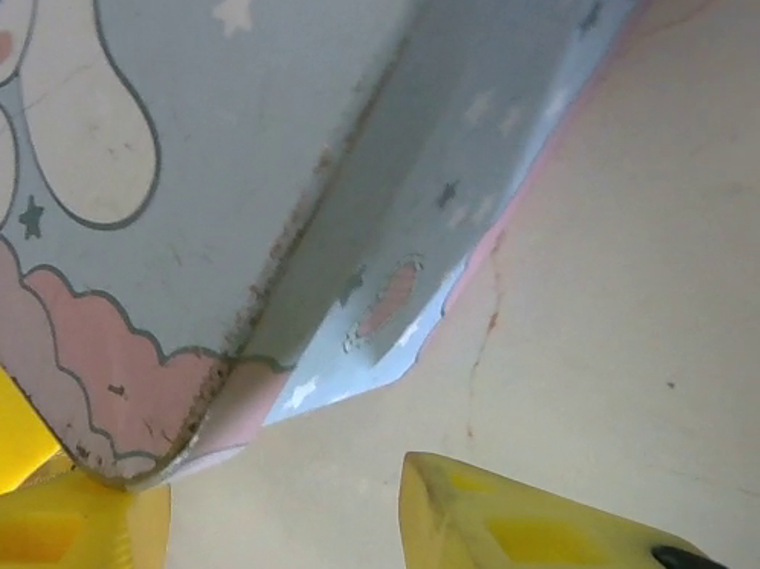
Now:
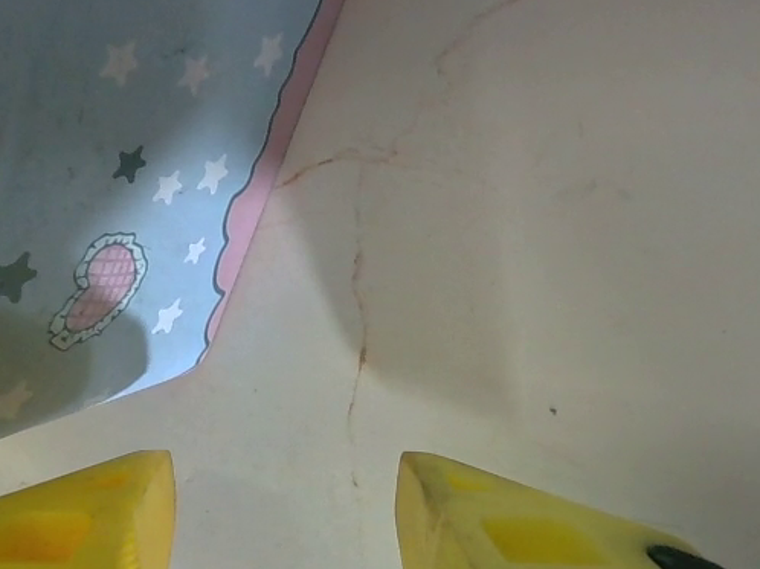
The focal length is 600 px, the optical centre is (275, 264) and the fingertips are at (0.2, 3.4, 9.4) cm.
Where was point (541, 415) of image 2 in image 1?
[658, 389]
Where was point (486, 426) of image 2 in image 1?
[603, 395]
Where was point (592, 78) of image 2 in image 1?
[746, 95]
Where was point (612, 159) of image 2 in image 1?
[757, 167]
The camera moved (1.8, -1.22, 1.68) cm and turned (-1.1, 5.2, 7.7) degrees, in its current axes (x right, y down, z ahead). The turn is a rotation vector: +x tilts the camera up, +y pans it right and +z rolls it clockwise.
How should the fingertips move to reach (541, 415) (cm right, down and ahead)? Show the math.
Same point in image 1: (658, 389)
Lens distortion: small
Corrected for the turn = (658, 389) rotated by (1.1, -5.2, -7.7) degrees = (596, 325)
Parallax in y = 325 - 415 = -90 px
Pixels from centre = 325 - 264 = 61 px
Depth = (focal length * move down - pixels from centre * move ahead) / parallax = (600 * (-1.22) - 61 * 1.68) / (-90) = (-732 - 102.48) / (-90) = -834.48 / (-90) = 9.3 cm
Right of the camera = (x - centre x) * depth / focal length = (541 - 275) * 9.3 / 600 = 4.1 cm
Down from the camera = (y - centre y) * depth / focal length = (415 - 264) * 9.3 / 600 = 2.3 cm
Offset = (right, down, depth) - fingertips = (4.1, 2.3, 9.3) - (0.2, 3.4, 9.4) = (3.9, -1.1, -0.1) cm
Is that point where the fingertips would close? maybe
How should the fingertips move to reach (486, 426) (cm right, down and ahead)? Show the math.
Same point in image 1: (603, 395)
Lens distortion: small
Corrected for the turn = (603, 395) rotated by (1.1, -5.2, -7.7) degrees = (548, 338)
Parallax in y = 338 - 426 = -88 px
Pixels from centre = 338 - 264 = 74 px
Depth = (focal length * move down - pixels from centre * move ahead) / parallax = (600 * (-1.22) - 74 * 1.68) / (-88) = (-732 - 124.32) / (-88) = -856.32 / (-88) = 9.7 cm
Right of the camera = (x - centre x) * depth / focal length = (486 - 275) * 9.7 / 600 = 3.4 cm
Down from the camera = (y - centre y) * depth / focal length = (426 - 264) * 9.7 / 600 = 2.6 cm
Offset = (right, down, depth) - fingertips = (3.4, 2.6, 9.7) - (0.2, 3.4, 9.4) = (3.2, -0.8, 0.3) cm
Is that point where the fingertips would close? maybe
